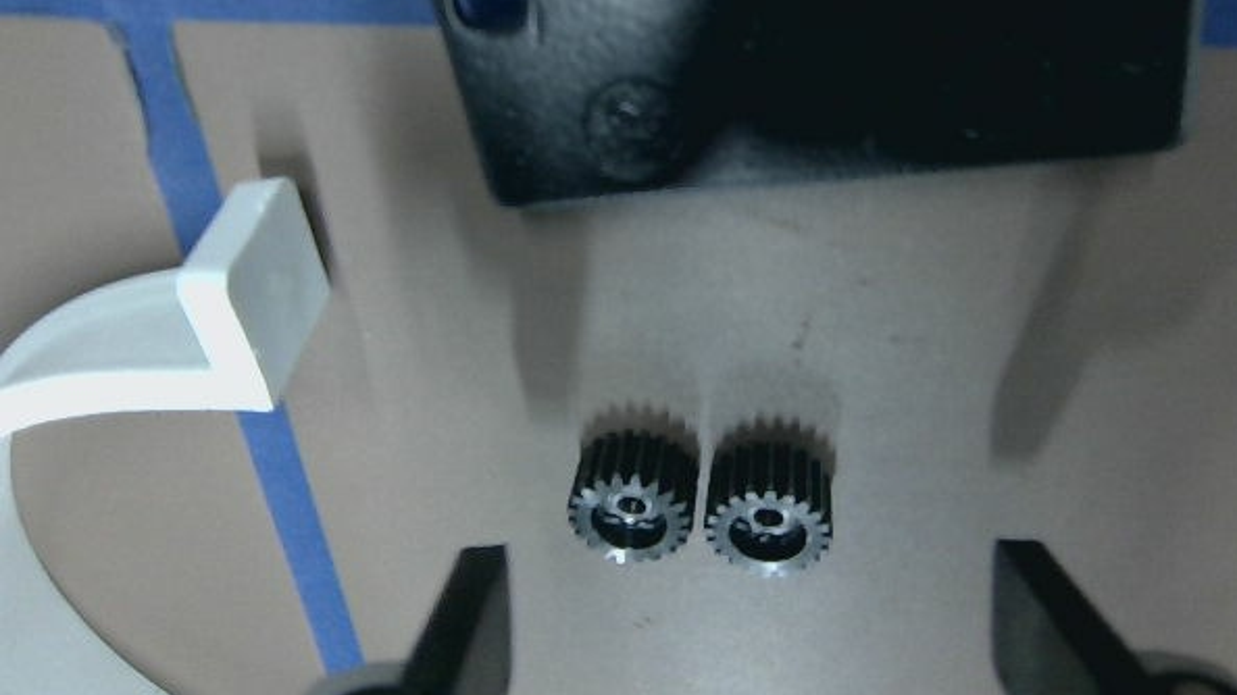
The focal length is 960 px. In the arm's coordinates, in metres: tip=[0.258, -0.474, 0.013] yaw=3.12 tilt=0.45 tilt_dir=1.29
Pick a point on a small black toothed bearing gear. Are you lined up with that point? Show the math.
Small black toothed bearing gear: at (632, 498)
Spot straight below the gripper: (750, 520)
Offset right in the image ≈ -0.022 m
Offset up in the image ≈ 0.002 m
Image right, in the arm's axes = (cos(yaw), sin(yaw)) = (cos(3.12), sin(3.12)) = (-1.000, 0.022)
Image up, in the arm's axes = (-sin(yaw), cos(yaw)) = (-0.022, -1.000)
Move = offset right · image right + offset up · image up = -0.022 · (-1.000, 0.022) + 0.002 · (-0.022, -1.000) = (0.022, -0.002) m
New position = tip + move = (0.258, -0.474) + (0.022, -0.002) = (0.280, -0.476) m
Length of the move = √(0.022² + (-0.002)²) = 0.022 m
Lined up (within 0.02 m)? 0.022 ≥ 0.02, so no
